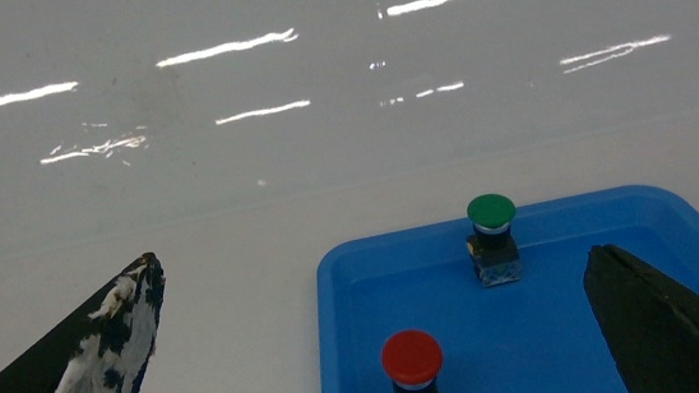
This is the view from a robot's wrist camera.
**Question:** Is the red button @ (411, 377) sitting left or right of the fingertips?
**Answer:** Right

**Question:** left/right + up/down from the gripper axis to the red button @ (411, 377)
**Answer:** 41 millimetres right, 204 millimetres down

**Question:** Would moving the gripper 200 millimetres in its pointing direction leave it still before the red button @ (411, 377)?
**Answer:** No

